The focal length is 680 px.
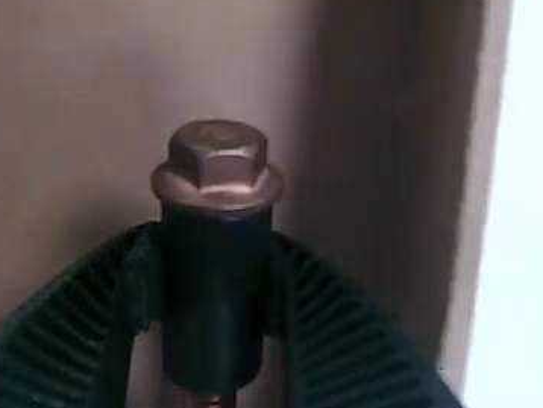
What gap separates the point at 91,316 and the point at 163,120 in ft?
0.25

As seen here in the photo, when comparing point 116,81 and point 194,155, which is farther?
point 116,81

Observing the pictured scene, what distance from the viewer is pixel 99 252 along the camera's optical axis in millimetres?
123

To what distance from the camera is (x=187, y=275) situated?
12.4cm

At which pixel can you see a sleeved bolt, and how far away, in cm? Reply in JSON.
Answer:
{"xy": [216, 167], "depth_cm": 11.5}

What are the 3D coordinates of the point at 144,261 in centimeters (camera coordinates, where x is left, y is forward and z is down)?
(2.3, 12.3, 1.0)

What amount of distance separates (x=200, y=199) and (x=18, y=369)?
0.130ft

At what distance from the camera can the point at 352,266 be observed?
6.74 inches

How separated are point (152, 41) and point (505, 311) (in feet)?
0.35

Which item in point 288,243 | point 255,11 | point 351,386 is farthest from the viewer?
point 255,11

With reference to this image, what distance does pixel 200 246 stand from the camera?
0.394 ft

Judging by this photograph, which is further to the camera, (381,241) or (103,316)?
(381,241)

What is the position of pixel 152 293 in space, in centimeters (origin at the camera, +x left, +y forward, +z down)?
(2.2, 12.6, 1.6)

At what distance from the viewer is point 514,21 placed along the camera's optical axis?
0.16m

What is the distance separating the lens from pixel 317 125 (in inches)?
6.75

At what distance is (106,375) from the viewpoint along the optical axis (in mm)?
101

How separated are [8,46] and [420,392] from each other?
136 mm

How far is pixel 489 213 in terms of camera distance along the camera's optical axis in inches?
6.34
